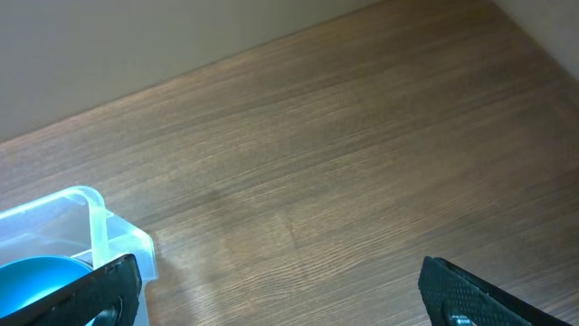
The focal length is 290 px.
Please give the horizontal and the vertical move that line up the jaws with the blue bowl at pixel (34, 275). 288mm left, 184mm down
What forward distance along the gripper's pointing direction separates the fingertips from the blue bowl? 174mm
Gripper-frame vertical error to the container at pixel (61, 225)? 122mm down
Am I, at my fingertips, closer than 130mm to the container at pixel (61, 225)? no
